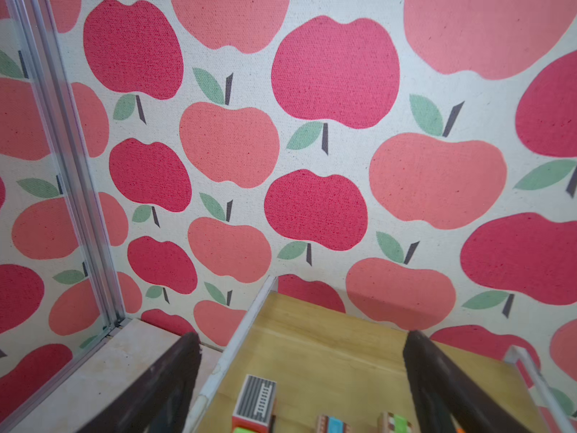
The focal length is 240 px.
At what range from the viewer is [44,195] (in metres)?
0.499

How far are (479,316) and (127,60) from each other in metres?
0.733

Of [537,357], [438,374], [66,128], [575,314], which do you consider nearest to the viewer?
[438,374]

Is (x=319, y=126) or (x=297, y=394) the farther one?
(x=319, y=126)

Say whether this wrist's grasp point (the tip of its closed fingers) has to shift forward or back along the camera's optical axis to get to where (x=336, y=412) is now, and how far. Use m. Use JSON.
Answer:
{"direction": "forward", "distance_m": 0.119}

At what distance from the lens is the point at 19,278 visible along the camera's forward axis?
0.494 meters

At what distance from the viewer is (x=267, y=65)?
36.5 centimetres

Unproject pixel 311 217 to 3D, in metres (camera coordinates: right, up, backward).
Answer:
(0.044, 0.000, -0.436)

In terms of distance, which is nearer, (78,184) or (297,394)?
(297,394)

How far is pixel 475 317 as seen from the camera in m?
0.410

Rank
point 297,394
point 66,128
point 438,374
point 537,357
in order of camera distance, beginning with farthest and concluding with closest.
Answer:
point 66,128 > point 537,357 > point 297,394 > point 438,374

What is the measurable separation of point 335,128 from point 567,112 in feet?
0.967

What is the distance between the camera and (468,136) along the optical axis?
0.322 meters

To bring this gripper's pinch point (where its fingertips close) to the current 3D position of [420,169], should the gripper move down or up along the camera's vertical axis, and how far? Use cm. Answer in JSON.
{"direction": "up", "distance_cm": 11.4}

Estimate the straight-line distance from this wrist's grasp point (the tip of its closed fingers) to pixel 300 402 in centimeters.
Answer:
16.5

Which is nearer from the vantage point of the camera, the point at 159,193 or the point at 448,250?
the point at 448,250

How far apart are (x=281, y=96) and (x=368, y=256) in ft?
0.964

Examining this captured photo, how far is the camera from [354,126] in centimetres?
36.1

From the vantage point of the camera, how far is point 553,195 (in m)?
0.313

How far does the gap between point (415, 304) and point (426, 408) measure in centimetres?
41.1

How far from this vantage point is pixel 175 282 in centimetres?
60.1

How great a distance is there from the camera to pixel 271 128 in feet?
1.305

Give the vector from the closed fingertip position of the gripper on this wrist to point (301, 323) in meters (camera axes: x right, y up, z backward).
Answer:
(0.012, -0.071, -0.194)

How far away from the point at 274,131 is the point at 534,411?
1.426 ft

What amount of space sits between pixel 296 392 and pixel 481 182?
35.4 centimetres

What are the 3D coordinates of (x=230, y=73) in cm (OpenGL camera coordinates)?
(-9.2, 21.5, -38.4)

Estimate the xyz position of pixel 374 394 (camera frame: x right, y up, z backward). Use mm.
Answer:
(81, -156, -229)
